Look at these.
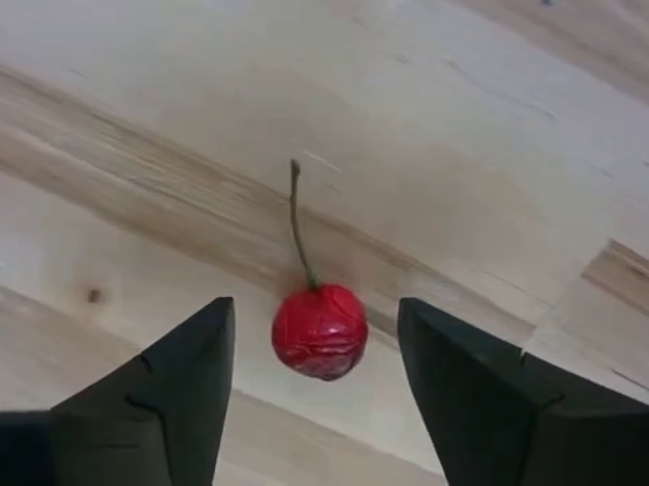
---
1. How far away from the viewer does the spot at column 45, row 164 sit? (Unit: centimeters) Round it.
10
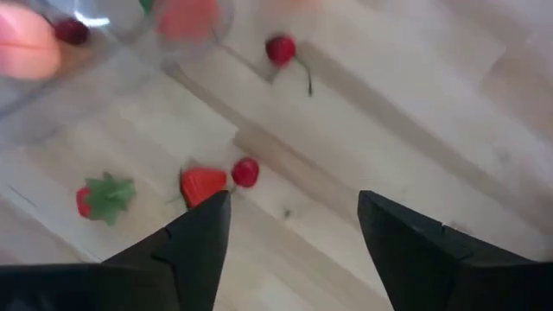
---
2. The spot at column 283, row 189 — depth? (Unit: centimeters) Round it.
23
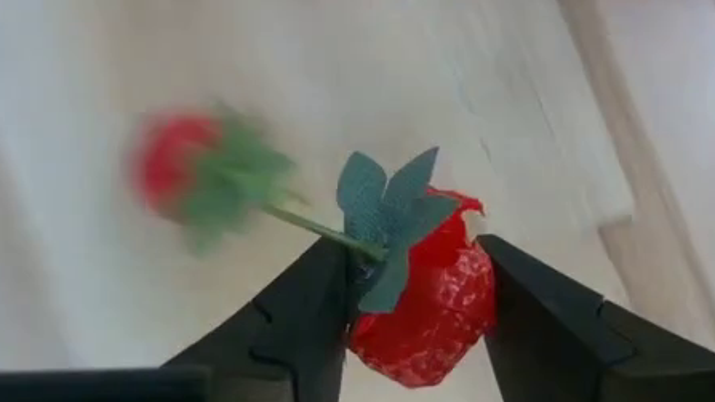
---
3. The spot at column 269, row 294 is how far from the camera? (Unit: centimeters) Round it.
8
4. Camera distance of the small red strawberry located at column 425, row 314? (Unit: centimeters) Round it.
9
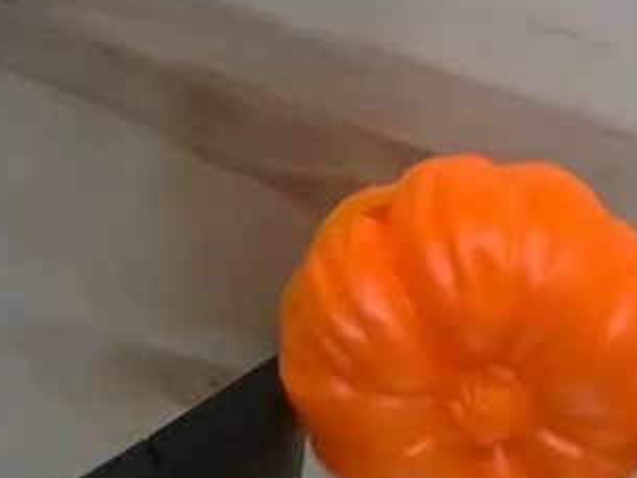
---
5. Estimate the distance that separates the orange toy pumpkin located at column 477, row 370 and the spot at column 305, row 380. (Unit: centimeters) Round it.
2
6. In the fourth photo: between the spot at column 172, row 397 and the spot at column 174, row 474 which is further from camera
spot at column 172, row 397
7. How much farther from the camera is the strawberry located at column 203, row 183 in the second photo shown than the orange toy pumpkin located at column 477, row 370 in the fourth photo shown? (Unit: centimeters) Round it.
14
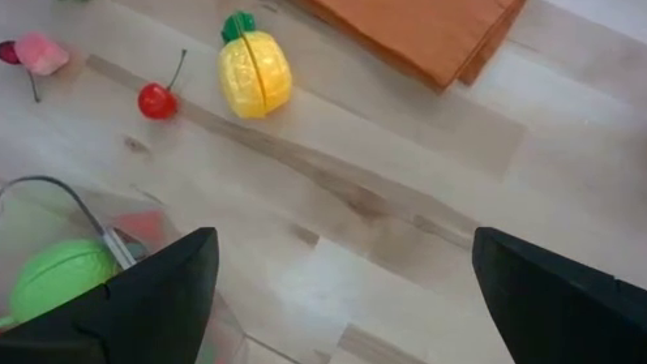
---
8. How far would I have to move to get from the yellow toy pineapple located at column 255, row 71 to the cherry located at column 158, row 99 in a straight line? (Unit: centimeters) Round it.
8
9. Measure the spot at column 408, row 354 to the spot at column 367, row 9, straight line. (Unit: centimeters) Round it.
24
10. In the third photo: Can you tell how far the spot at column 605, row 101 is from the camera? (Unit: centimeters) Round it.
15
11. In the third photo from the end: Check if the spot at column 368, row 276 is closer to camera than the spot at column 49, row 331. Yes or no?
Yes.
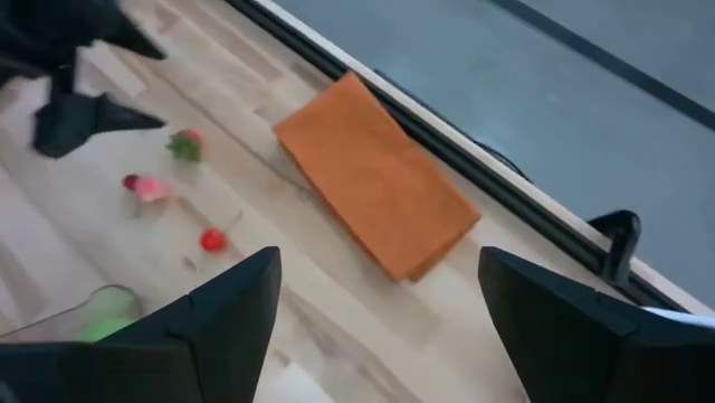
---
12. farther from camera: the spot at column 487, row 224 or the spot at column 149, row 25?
spot at column 149, row 25
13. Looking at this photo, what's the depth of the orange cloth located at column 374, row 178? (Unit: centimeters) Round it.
41
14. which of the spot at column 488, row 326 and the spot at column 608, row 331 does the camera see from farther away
spot at column 488, row 326
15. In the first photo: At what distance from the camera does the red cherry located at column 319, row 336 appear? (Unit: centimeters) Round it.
10
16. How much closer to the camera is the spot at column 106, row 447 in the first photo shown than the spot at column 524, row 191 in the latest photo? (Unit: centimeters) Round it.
36
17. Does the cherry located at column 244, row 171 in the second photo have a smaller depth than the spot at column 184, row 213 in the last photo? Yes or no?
Yes.
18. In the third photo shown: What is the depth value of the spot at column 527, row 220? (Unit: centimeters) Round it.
15
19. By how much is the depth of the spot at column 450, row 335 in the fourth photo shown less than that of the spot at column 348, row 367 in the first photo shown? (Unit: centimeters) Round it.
3
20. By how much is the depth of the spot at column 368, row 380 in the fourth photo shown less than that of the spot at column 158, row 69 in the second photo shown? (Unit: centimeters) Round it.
15
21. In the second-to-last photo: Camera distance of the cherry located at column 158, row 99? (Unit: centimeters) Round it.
30
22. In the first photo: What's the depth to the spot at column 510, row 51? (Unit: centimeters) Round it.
10
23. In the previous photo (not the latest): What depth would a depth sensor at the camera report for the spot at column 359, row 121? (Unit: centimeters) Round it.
31
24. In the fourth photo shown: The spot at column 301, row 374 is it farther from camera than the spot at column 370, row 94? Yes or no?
No.
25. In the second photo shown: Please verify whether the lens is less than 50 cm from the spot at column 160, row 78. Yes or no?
Yes.
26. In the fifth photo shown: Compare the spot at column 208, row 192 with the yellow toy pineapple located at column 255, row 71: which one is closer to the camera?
yellow toy pineapple located at column 255, row 71
